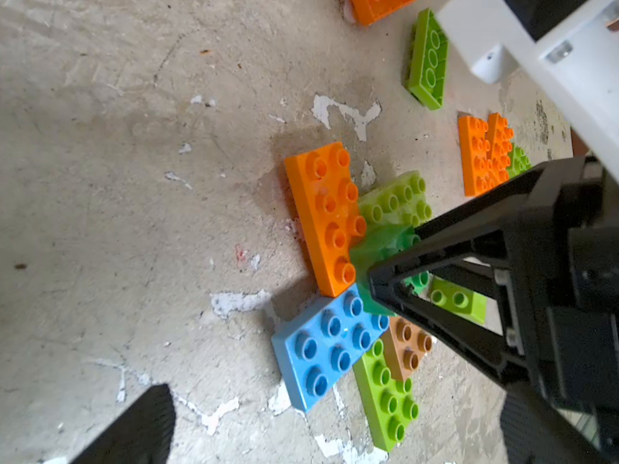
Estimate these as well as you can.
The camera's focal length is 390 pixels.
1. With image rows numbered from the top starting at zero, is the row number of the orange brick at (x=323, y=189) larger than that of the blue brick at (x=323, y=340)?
no
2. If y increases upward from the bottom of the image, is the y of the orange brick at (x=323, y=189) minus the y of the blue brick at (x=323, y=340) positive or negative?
positive
